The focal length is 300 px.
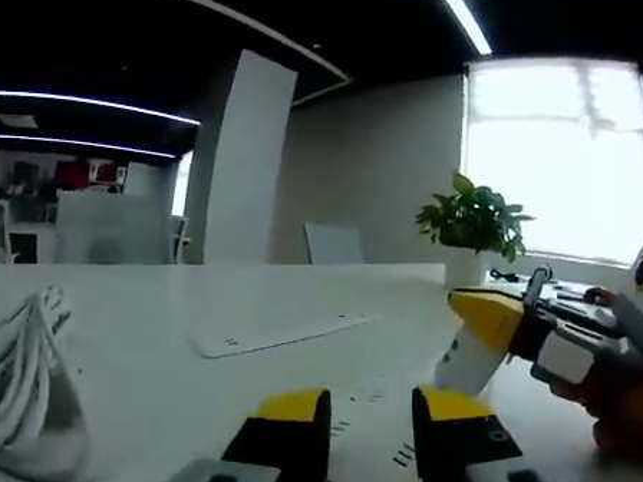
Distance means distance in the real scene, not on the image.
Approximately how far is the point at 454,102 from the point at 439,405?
284.3 cm

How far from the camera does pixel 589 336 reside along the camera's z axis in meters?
0.11

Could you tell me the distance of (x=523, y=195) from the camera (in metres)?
1.99

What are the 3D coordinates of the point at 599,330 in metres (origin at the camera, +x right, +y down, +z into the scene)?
(0.171, 0.057, 0.124)

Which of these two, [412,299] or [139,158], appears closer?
[412,299]

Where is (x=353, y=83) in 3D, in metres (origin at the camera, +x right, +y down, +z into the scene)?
(0.317, -1.787, 3.115)

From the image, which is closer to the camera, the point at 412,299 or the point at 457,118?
the point at 412,299

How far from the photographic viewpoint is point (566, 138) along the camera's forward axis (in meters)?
1.71

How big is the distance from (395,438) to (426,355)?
17.6 cm

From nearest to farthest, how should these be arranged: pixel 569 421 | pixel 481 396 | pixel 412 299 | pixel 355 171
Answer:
pixel 569 421
pixel 481 396
pixel 412 299
pixel 355 171

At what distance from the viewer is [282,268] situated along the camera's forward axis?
0.96m

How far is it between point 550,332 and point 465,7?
224.7 cm

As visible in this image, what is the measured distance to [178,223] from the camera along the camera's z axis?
1963 millimetres

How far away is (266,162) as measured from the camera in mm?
2871

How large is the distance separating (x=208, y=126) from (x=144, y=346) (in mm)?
2916

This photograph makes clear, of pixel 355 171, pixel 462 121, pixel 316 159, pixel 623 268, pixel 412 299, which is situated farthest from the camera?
pixel 316 159

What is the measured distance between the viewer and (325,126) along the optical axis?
3.38 metres

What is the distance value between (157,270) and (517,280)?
4.643ft

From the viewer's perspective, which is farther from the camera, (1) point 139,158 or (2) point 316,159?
(1) point 139,158

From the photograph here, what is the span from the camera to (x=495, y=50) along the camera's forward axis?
2026 millimetres

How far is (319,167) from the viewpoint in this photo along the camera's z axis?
133.35 inches

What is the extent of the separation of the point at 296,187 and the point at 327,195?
1.776ft

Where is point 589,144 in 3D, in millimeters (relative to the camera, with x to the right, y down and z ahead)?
(2019, -786, 1569)
